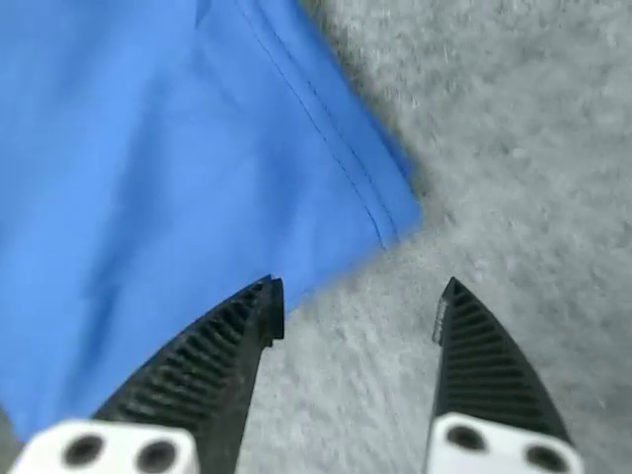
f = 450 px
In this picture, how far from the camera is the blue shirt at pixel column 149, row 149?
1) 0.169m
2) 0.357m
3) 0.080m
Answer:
1
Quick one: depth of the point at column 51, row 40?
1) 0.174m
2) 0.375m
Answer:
1
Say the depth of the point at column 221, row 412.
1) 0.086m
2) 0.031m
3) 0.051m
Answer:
1
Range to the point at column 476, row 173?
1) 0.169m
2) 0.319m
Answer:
1
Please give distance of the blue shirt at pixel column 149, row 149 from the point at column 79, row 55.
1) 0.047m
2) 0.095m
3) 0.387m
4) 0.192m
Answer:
1
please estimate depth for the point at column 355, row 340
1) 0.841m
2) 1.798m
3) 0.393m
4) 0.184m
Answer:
4
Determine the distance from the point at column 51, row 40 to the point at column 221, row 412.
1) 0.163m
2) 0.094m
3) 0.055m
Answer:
1
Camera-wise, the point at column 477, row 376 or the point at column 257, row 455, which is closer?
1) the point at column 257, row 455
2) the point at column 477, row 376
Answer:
2
